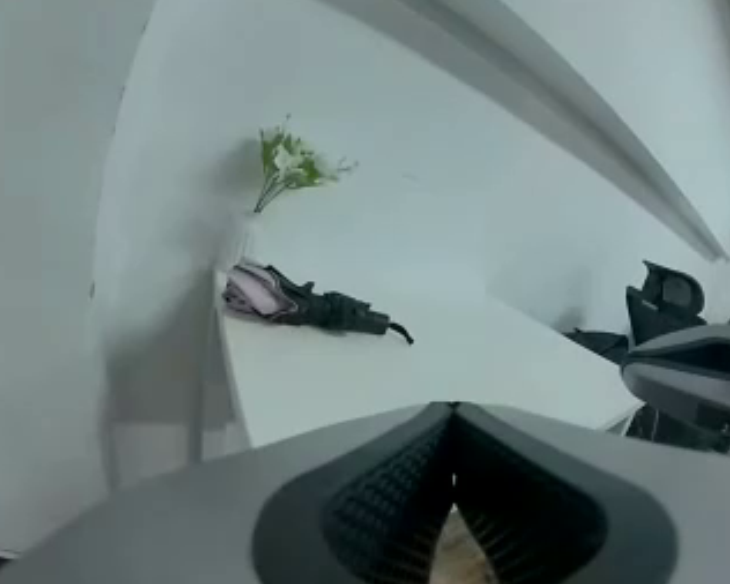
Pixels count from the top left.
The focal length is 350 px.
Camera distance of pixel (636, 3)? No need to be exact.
Pixel (636, 3) is at a depth of 71 centimeters.
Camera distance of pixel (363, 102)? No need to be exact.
Pixel (363, 102) is at a depth of 70 centimeters.
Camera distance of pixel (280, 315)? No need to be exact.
Pixel (280, 315) is at a depth of 53 centimeters.
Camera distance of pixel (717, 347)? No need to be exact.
Pixel (717, 347) is at a depth of 17 centimeters.
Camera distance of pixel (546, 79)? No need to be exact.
Pixel (546, 79) is at a depth of 84 centimeters.
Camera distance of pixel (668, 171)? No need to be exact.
Pixel (668, 171) is at a depth of 114 centimeters.
